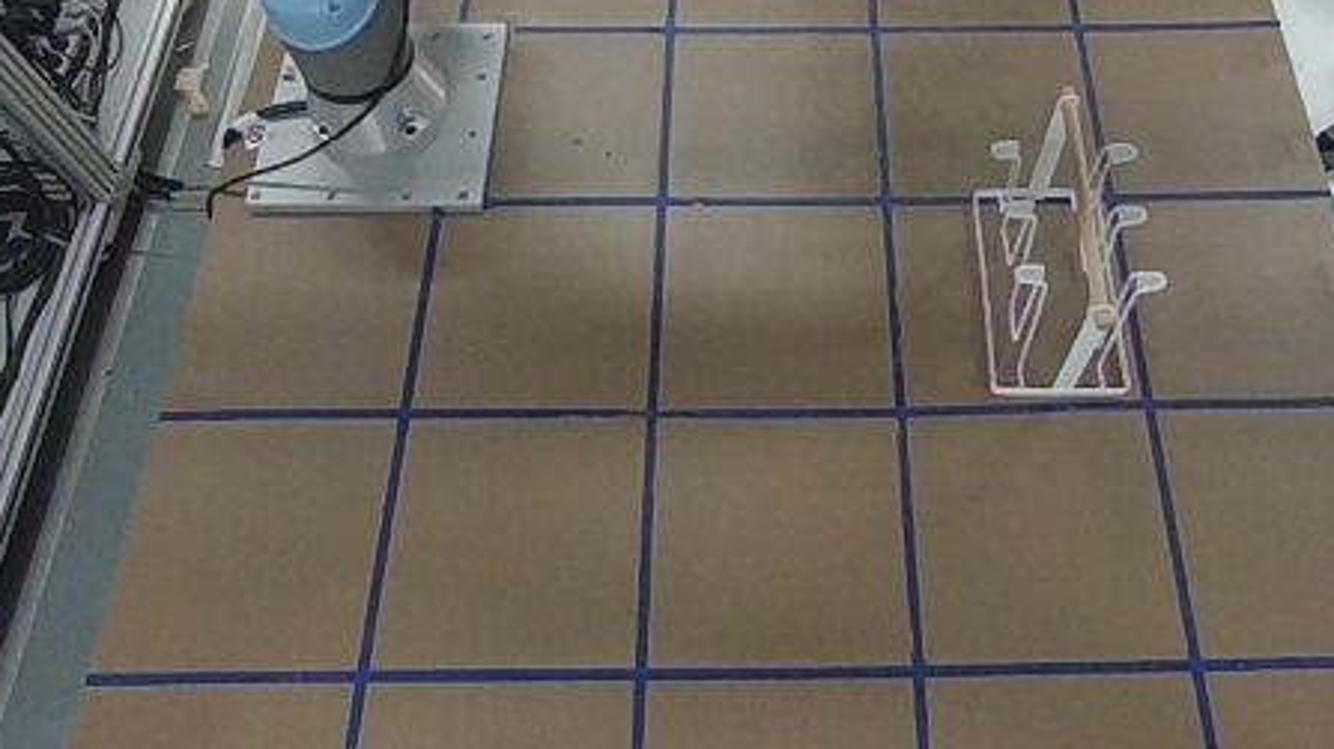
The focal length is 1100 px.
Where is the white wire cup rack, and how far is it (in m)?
(1054, 305), 1.114 m
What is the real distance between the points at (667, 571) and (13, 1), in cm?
194.7
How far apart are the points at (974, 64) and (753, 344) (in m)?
0.437
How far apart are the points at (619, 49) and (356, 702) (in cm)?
73.6
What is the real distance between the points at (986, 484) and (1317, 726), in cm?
33.0
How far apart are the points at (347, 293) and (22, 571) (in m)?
1.117
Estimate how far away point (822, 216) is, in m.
1.179
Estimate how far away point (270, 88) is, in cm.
125.5
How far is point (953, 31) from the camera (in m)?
1.299
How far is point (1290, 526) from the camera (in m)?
1.004
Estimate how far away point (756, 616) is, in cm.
97.2
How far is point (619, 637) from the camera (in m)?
0.961
